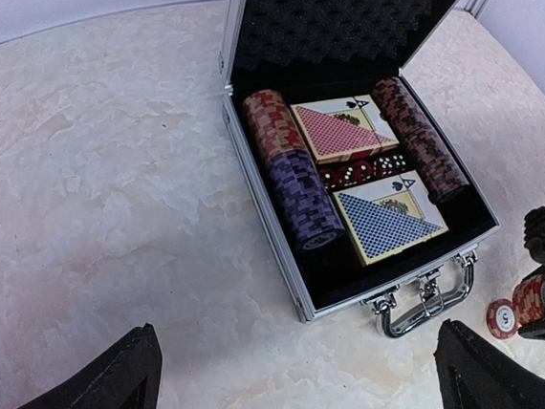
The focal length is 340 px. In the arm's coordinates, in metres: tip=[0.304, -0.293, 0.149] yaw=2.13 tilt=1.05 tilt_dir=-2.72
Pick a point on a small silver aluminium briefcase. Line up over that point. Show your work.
Small silver aluminium briefcase: pixel (324, 24)
Going straight down, the gripper lands at: (250, 363)
Offset right in the picture ~ 0.041 m
Offset up in the picture ~ 0.252 m
Picture right, in the arm's axes = (cos(yaw), sin(yaw)) = (cos(2.13), sin(2.13)) = (-0.531, 0.848)
Picture up, in the arm's axes = (-sin(yaw), cos(yaw)) = (-0.848, -0.531)
Move = offset right * picture right + offset up * picture up = 0.041 * (-0.531, 0.848) + 0.252 * (-0.848, -0.531) = (-0.235, -0.099) m
Target = tip + move = (0.304, -0.293) + (-0.235, -0.099) = (0.069, -0.392) m
Length of the move = sqrt((-0.235)**2 + (-0.099)**2) = 0.255 m
Already lined up (within 0.02 m)? 0.255 >= 0.02, so no
